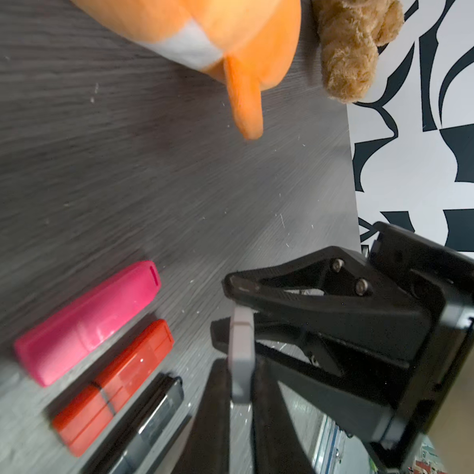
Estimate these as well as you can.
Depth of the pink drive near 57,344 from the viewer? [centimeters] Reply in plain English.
The pink drive near 57,344 has a depth from the camera of 9.5 cm.
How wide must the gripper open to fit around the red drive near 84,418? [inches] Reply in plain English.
The true width of the red drive near 84,418 is 0.7 in.
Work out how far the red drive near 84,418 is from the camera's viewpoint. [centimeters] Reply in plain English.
The red drive near 84,418 lies at roughly 10.2 cm from the camera.
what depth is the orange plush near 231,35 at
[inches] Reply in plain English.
The orange plush near 231,35 sits 3.7 in from the camera.
